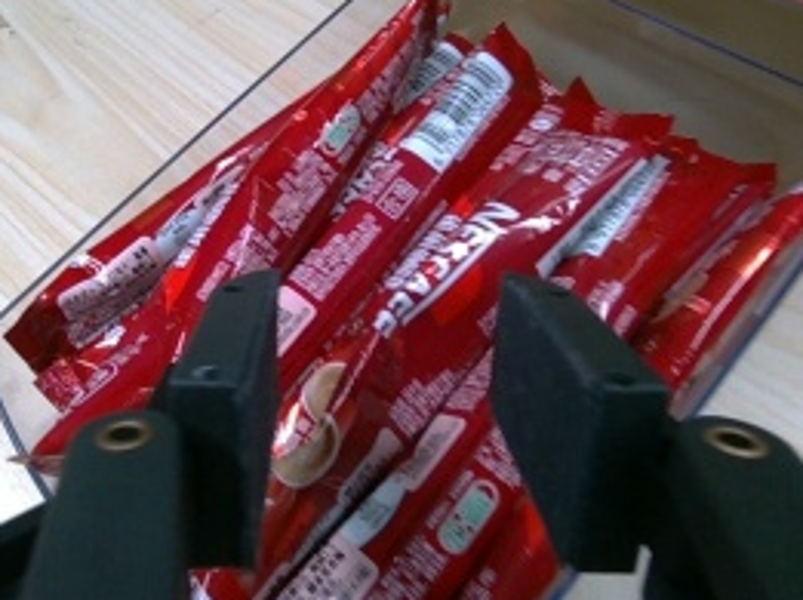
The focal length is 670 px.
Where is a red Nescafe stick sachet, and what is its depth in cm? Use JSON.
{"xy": [272, 220], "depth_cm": 14.9}
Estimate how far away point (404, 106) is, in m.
0.177
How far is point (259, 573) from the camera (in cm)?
11.3
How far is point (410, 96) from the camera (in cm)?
18.5
